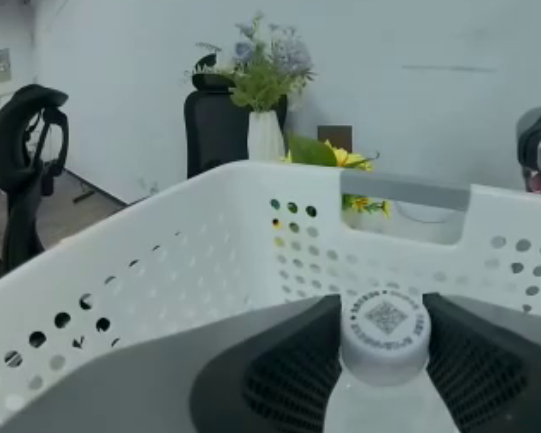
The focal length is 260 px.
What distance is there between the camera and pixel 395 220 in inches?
18.46

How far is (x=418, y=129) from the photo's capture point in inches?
27.70

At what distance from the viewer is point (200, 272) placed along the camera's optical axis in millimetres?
196

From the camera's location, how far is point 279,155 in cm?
50.2

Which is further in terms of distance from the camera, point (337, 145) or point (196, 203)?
point (337, 145)

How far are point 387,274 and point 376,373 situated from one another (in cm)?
9.5

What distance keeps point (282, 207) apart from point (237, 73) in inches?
11.97

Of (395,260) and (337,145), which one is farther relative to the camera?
(337,145)

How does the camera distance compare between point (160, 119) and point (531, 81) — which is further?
point (160, 119)

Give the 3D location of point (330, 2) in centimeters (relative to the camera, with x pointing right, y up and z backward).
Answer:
(14.2, 71.7, -69.3)

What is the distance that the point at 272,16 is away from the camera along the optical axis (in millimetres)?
858

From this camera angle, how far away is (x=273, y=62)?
1.154ft

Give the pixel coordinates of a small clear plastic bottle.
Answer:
(385, 406)

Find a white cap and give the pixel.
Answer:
(385,323)

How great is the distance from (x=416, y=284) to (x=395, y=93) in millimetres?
755

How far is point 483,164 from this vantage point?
61.1 centimetres

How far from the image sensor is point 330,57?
0.786m

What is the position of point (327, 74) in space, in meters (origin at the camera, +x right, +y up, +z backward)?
(0.171, 0.498, -0.824)

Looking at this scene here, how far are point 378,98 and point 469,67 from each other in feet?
1.034
